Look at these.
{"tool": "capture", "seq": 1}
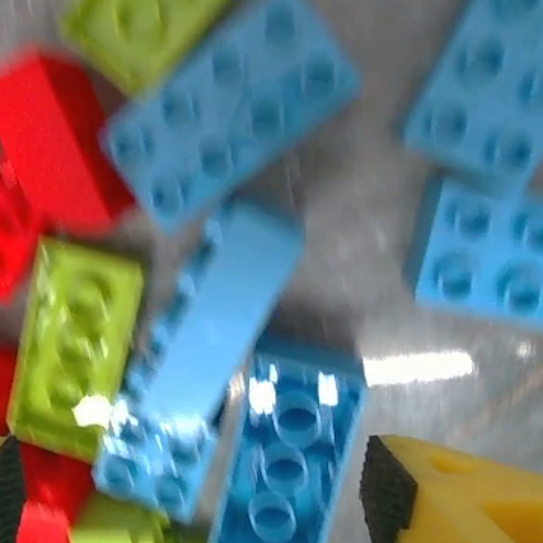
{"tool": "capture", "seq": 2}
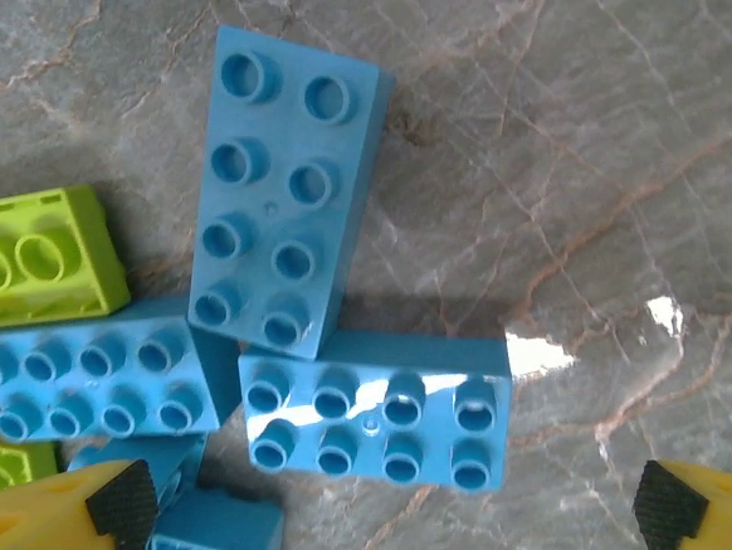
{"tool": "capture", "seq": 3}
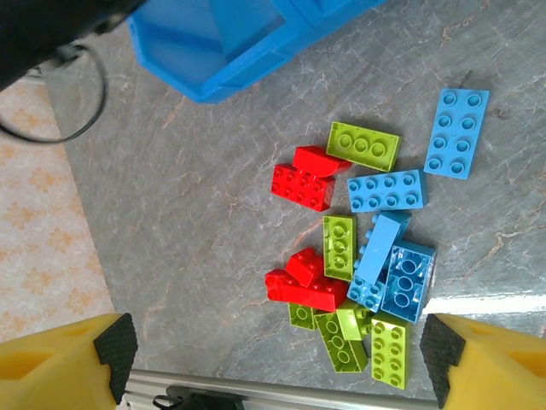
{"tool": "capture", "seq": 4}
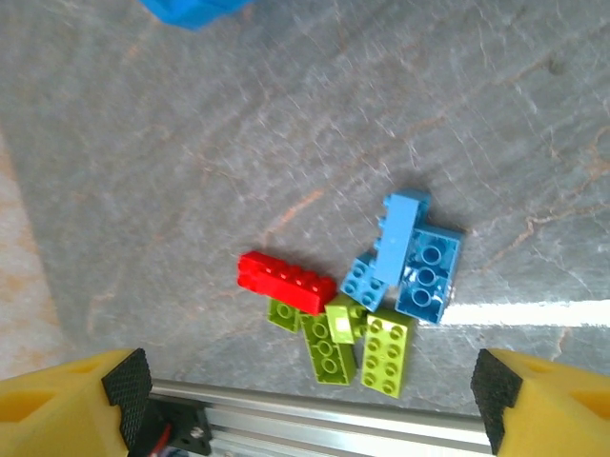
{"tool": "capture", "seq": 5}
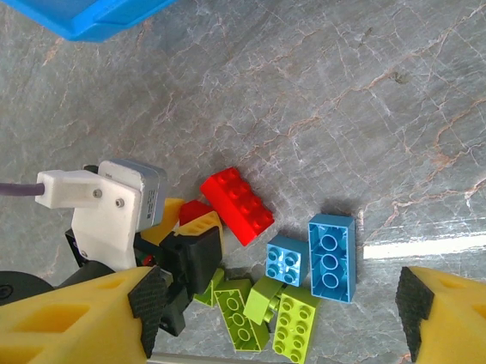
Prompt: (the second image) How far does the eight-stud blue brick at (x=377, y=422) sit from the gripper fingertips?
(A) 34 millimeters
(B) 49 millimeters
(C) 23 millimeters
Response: (C) 23 millimeters

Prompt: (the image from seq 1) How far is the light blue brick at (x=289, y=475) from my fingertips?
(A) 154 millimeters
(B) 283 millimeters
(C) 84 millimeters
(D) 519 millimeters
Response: (C) 84 millimeters

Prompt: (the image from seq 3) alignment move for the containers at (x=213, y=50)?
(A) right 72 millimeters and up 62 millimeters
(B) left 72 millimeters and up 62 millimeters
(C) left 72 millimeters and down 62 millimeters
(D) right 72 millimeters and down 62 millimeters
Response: (B) left 72 millimeters and up 62 millimeters

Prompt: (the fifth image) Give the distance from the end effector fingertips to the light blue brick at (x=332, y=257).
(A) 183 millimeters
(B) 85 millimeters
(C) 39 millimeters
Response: (A) 183 millimeters

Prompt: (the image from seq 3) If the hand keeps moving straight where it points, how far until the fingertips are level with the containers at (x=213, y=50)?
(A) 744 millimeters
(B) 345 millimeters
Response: (B) 345 millimeters

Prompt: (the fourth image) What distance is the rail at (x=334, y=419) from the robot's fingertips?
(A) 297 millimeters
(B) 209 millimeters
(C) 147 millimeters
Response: (A) 297 millimeters

